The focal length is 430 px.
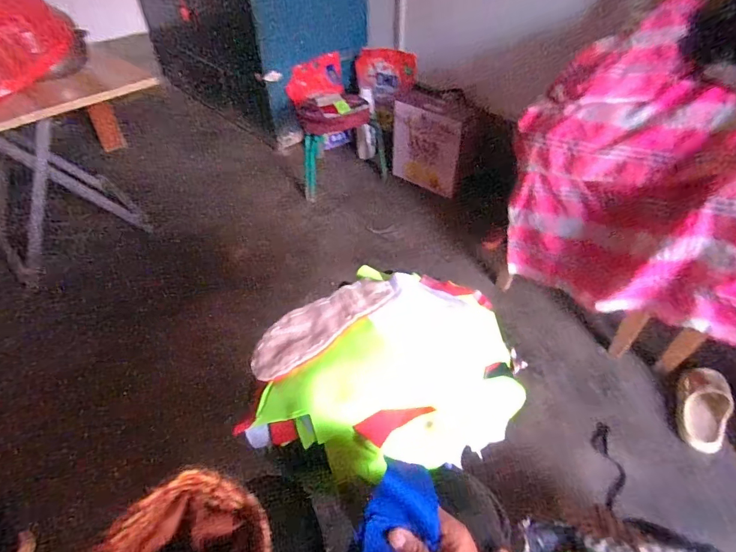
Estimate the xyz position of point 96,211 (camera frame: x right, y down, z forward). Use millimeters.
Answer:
(-884, -210, 1385)

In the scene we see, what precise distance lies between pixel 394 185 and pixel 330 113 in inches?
14.99

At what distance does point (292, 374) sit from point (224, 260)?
1.18m

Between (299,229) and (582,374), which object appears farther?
(299,229)

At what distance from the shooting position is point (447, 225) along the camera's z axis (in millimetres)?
1562

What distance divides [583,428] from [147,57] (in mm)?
2546

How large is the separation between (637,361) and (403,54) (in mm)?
1405

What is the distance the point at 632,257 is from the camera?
90.2 cm

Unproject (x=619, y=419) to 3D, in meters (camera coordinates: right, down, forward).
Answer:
(0.593, 0.338, 1.018)

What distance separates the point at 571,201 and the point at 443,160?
0.64 m

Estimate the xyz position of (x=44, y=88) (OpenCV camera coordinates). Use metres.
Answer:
(-0.853, -0.494, 1.118)

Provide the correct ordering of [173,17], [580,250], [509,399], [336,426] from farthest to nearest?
[173,17]
[580,250]
[509,399]
[336,426]

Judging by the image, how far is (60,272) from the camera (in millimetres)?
1340

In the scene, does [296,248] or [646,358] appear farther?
[296,248]

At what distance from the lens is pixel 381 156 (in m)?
1.72

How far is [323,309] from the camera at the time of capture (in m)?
0.57

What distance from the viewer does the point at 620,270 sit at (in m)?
0.93

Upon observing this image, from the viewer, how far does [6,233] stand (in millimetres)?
1263

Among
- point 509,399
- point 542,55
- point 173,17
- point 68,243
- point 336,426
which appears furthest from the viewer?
point 173,17

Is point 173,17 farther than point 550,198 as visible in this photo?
Yes

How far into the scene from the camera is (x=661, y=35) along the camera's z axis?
87.7cm

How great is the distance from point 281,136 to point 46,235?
37.95 inches

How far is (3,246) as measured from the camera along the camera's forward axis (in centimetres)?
125.2
